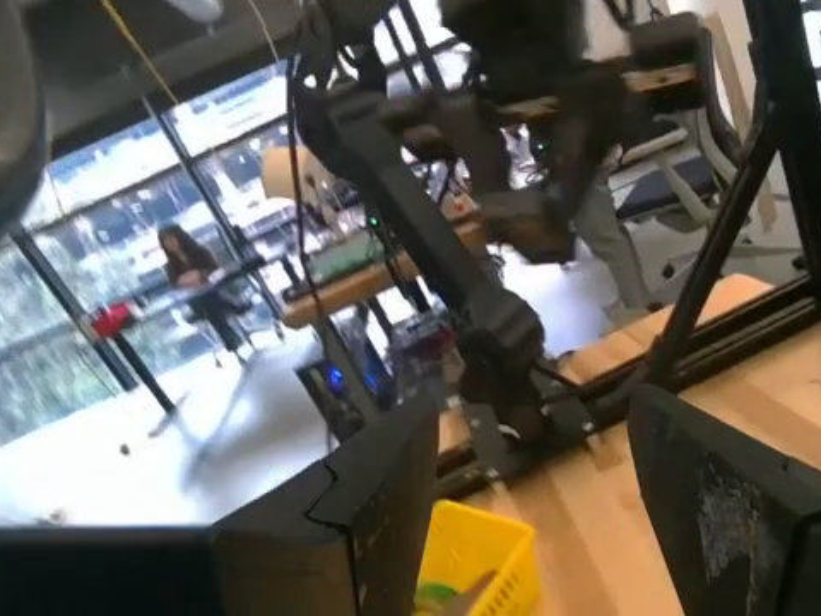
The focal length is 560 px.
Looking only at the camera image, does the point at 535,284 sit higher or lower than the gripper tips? In the camera image, the point at 535,284 appears higher than the gripper tips.
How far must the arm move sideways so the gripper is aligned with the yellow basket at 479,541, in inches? The arm's lateral step to align the jaws with the yellow basket at 479,541 is 0.8 inches left.
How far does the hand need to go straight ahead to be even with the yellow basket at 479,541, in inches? Counting only the direction the gripper points, the yellow basket at 479,541 is ahead of the jaw tips by 10.7 inches.
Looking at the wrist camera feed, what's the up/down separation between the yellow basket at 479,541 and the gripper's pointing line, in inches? To bring the jaws onto the yellow basket at 479,541 vertically in the wrist view, the gripper should travel 11.1 inches down.
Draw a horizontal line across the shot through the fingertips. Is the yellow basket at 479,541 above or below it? In the shot, the yellow basket at 479,541 is below the fingertips.
